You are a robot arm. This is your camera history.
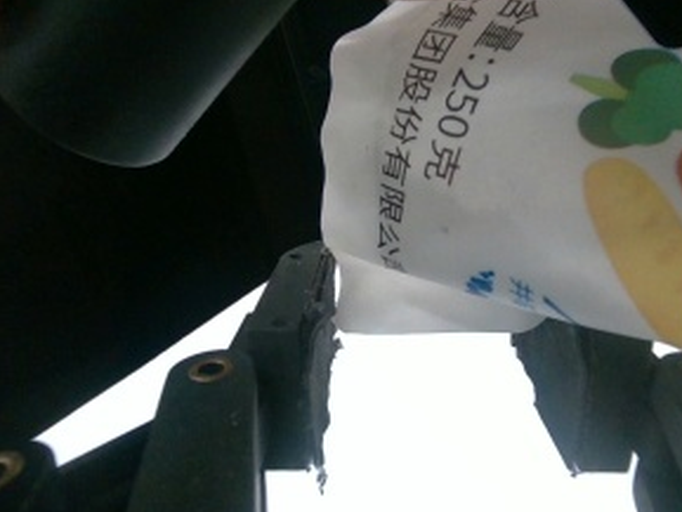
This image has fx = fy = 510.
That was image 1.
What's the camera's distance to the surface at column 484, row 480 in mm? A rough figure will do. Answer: 231
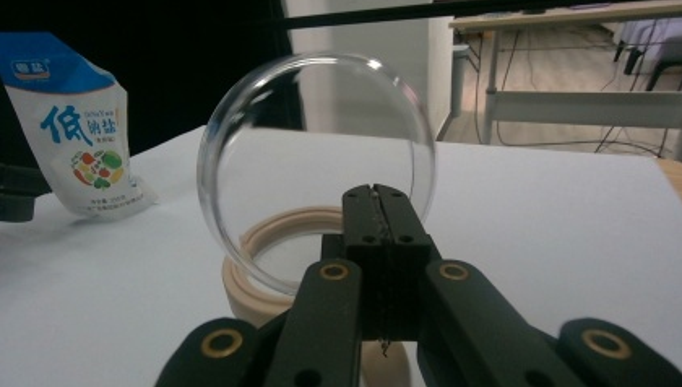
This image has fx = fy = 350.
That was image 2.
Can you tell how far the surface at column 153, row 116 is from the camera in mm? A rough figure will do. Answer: 1250
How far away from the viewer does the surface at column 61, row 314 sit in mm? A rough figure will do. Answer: 275
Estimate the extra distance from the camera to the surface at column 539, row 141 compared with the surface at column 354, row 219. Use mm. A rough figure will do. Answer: 1987
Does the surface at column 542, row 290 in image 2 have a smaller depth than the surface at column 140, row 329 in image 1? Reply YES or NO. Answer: YES.
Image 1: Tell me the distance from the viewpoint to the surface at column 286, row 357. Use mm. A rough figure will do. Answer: 77
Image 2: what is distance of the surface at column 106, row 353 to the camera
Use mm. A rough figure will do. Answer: 240
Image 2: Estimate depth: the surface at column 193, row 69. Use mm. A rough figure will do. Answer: 1347
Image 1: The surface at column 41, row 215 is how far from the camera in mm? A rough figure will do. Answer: 1114
